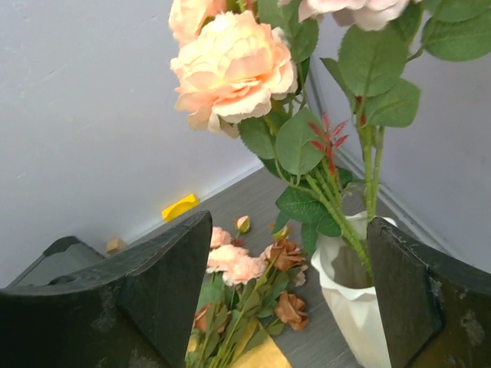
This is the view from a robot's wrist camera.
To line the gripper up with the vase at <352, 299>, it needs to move 4 centimeters to the right.
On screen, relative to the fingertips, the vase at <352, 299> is lower.
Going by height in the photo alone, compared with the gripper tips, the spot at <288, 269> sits lower.
